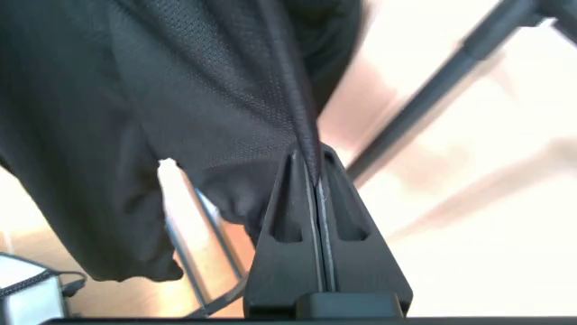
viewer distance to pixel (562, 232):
416 mm.
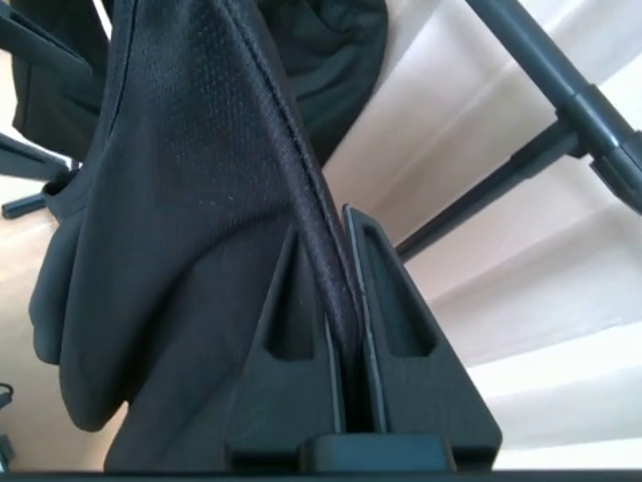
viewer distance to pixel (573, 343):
620 mm.
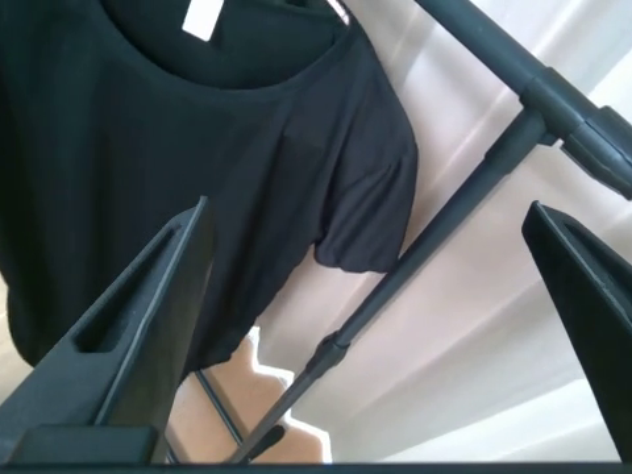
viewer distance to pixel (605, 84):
414 mm.
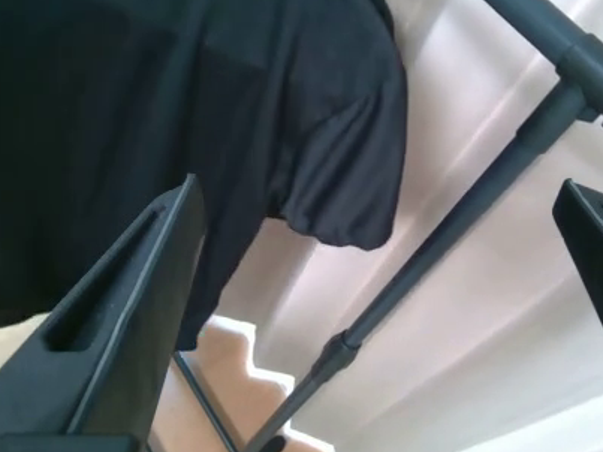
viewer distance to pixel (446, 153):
639 mm.
